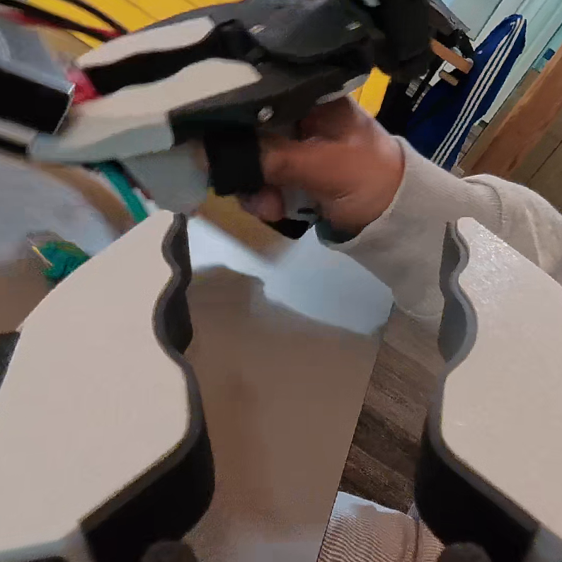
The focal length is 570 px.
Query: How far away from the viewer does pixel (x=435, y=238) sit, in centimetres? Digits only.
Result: 30.5
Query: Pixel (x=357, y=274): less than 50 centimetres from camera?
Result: Yes
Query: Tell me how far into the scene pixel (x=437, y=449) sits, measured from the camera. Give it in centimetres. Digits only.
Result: 7.1
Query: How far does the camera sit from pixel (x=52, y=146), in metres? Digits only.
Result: 0.220
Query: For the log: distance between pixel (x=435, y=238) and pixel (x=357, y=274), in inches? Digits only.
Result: 4.1
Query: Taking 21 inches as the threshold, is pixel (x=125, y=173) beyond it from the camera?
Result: No
